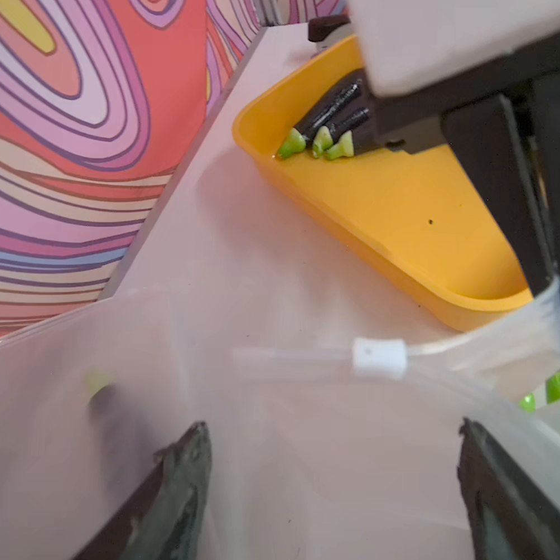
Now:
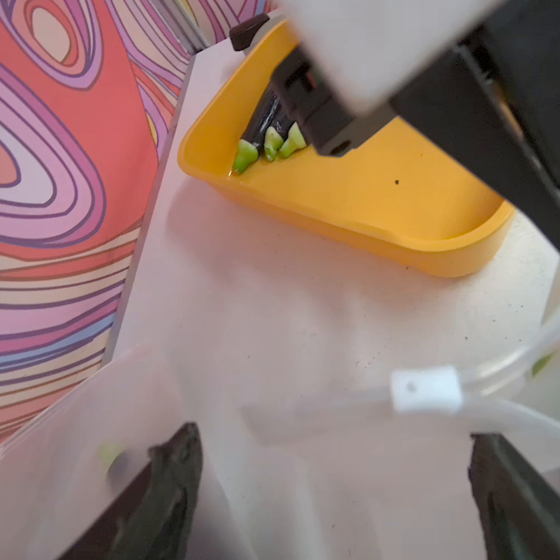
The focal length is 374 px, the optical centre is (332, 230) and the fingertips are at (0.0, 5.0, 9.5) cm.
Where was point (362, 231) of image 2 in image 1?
[382, 252]
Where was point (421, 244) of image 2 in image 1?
[436, 287]
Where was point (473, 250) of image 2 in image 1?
[487, 316]
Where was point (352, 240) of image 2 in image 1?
[374, 262]
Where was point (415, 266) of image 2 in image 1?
[426, 307]
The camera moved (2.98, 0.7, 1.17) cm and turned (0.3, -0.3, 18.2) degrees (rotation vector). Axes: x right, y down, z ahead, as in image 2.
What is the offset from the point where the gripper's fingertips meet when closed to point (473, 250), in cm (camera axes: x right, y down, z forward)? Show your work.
In image 1: (487, 316)
Lens distortion: small
With the camera's turn undone = (487, 316) rotated by (-0.3, 0.3, -18.2) degrees = (509, 265)
Disparity in x = 509 - 473 = 36 px
Pixels from centre = 509 - 332 = 177 px
Depth = (focal length × move right - pixels from centre × move ahead) / disparity = (374 × 2.98 - 177 × 1.17) / 36 = (1114.52 - 207.09) / 36 = 907.43 / 36 = 25.2 cm
Right of the camera = (x - centre x) × depth / focal length = (473 - 332) × 25.2 / 374 = 9.5 cm
Down from the camera = (y - centre y) × depth / focal length = (250 - 230) × 25.2 / 374 = 1.3 cm
From the fingertips = (right, down, depth) - fingertips = (9.5, 1.3, 25.2) - (0.0, 5.0, 9.5) = (9.5, -3.7, 15.7) cm
Between the fingers? no
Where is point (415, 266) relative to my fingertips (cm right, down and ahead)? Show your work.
In image 1: (426, 307)
Lens distortion: small
With the camera's turn undone = (426, 307) rotated by (-0.3, 0.3, -18.2) degrees = (448, 276)
Disparity in x = 448 - 415 = 33 px
Pixels from centre = 448 - 332 = 116 px
Depth = (focal length × move right - pixels from centre × move ahead) / disparity = (374 × 2.98 - 116 × 1.17) / 33 = (1114.52 - 135.72) / 33 = 978.8 / 33 = 29.7 cm
Right of the camera = (x - centre x) × depth / focal length = (415 - 332) × 29.7 / 374 = 6.6 cm
Down from the camera = (y - centre y) × depth / focal length = (266 - 230) × 29.7 / 374 = 2.9 cm
From the fingertips = (right, down, depth) - fingertips = (6.6, 2.9, 29.7) - (0.0, 5.0, 9.5) = (6.6, -2.1, 20.2) cm
Between the fingers? no
